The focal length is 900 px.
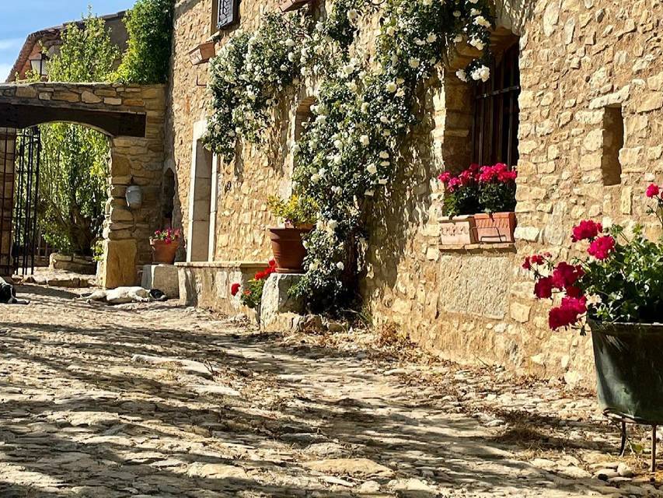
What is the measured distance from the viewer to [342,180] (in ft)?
24.6

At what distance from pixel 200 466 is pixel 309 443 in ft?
2.39

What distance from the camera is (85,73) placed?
684 inches

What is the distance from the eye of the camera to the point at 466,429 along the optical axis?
4.13 meters

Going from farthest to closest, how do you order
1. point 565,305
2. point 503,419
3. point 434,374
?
1. point 434,374
2. point 503,419
3. point 565,305

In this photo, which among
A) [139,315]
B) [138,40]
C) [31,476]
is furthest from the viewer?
[138,40]

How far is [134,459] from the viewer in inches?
122

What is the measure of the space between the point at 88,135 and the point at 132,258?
332 cm

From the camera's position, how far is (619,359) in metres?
3.48

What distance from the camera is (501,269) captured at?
5.71m

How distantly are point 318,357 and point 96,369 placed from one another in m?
1.88

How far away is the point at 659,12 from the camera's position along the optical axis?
448 cm

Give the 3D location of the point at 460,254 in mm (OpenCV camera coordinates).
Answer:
(881, 40, 6139)

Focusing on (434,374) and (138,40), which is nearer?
(434,374)

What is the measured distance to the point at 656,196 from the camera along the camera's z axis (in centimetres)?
426

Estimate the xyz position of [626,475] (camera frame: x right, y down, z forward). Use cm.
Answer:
(108, 83, 330)

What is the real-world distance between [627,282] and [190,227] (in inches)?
384

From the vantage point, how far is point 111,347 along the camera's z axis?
250 inches

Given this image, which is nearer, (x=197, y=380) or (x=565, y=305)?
(x=565, y=305)

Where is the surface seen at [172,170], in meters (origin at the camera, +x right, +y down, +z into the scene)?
(-2.50, -1.22, 14.07)

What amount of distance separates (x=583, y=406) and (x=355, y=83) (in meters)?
3.93

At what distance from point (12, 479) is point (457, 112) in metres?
4.54

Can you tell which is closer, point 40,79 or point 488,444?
point 488,444
